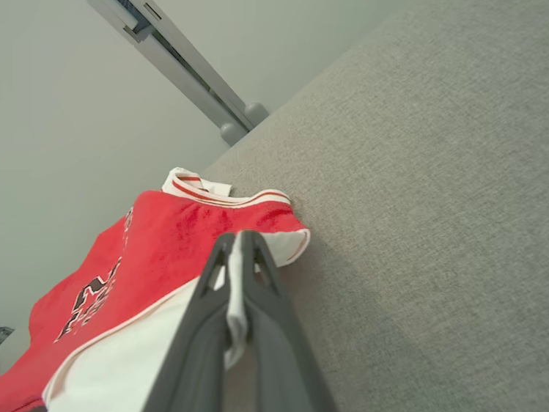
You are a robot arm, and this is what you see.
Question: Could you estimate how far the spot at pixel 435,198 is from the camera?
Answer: ~215 mm

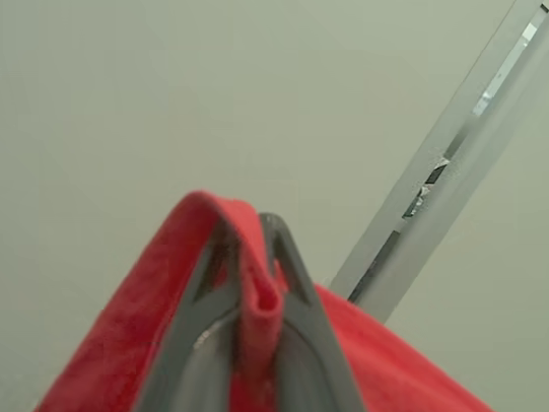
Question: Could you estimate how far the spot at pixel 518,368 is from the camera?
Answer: ~629 mm

